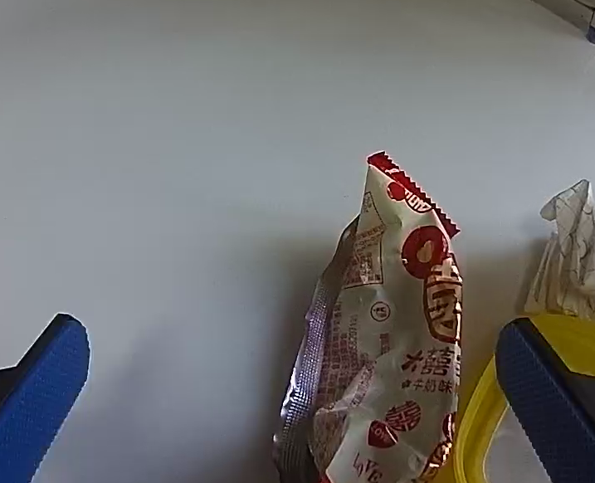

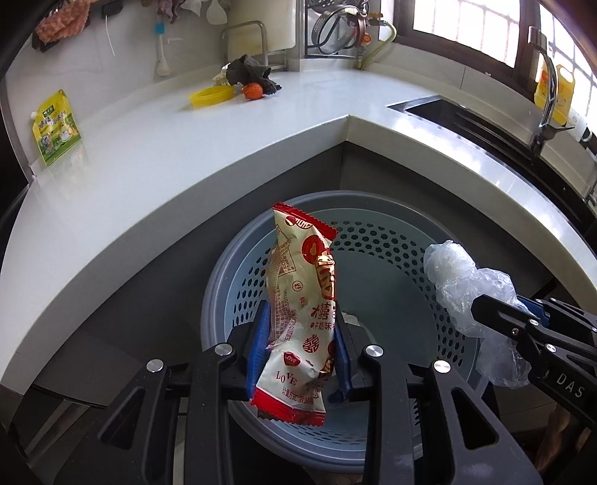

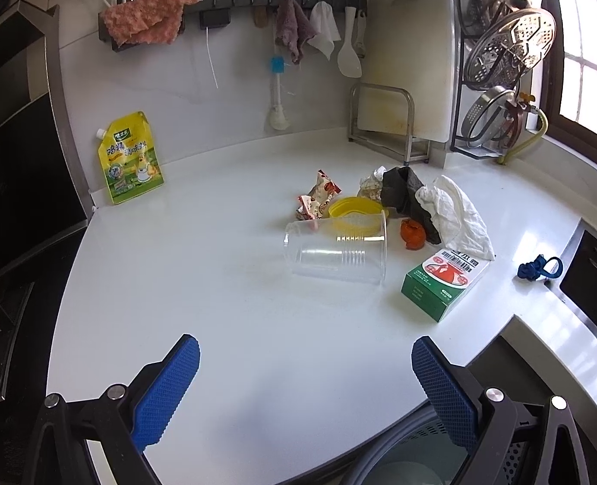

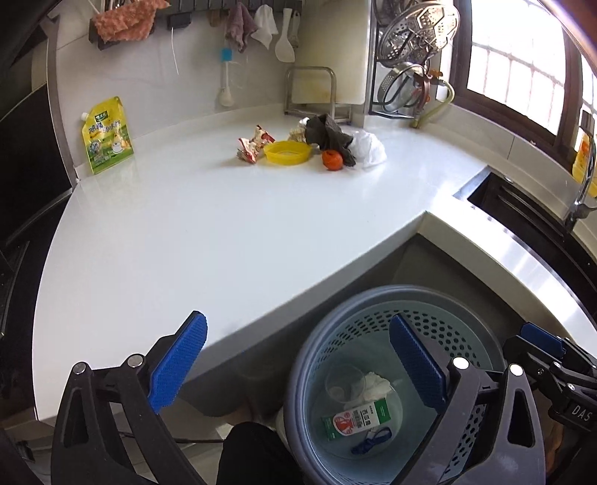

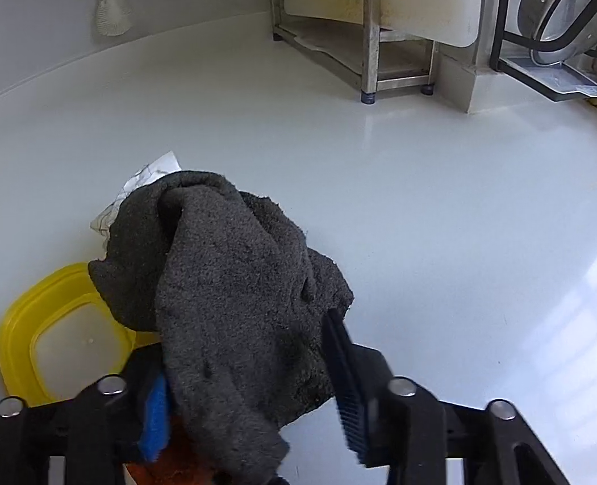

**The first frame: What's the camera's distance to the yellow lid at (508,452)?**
135 millimeters.

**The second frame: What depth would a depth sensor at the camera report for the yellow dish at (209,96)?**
268 millimeters.

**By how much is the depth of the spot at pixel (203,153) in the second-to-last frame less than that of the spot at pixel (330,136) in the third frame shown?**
278 millimeters.

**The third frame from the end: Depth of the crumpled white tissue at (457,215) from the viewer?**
258 millimeters.

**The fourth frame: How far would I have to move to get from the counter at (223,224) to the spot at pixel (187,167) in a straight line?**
198 millimeters.

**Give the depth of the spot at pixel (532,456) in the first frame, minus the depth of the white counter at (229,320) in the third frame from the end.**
-96 millimeters.

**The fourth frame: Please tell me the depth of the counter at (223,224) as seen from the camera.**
226 millimeters.

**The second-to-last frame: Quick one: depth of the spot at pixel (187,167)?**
340 millimeters.

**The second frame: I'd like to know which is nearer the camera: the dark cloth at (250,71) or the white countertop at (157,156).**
The white countertop.

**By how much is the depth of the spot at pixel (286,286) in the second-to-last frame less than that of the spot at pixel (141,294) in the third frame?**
87 millimeters.

